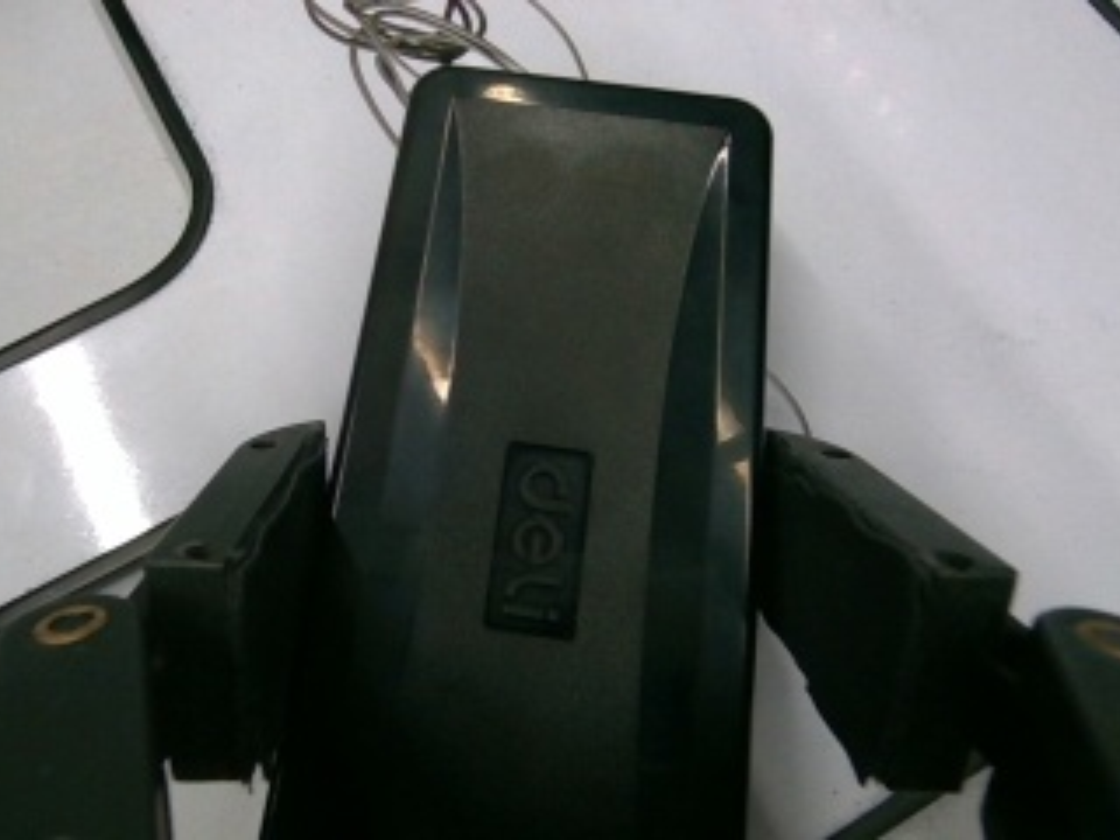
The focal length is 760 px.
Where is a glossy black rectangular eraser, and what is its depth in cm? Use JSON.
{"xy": [554, 435], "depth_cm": 8.0}
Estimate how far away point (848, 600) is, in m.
0.07
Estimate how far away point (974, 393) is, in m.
0.12
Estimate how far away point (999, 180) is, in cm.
12.9
